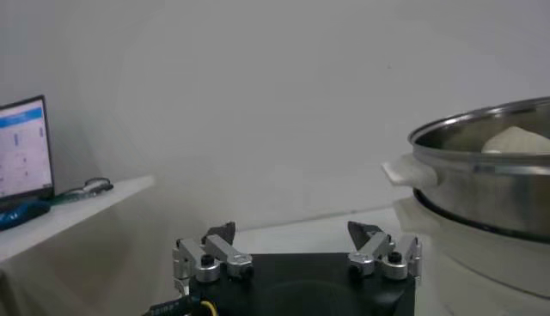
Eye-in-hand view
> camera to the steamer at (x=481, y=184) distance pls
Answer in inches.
Approximately 9.5 in.
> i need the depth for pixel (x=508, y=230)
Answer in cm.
Approximately 23.6 cm.
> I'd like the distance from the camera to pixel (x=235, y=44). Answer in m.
Approximately 0.659 m.
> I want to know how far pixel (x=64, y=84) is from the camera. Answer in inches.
Approximately 29.6 in.
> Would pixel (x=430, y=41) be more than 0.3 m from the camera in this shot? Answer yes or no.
Yes.
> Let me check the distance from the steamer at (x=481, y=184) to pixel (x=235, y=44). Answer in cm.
Approximately 58.0 cm.
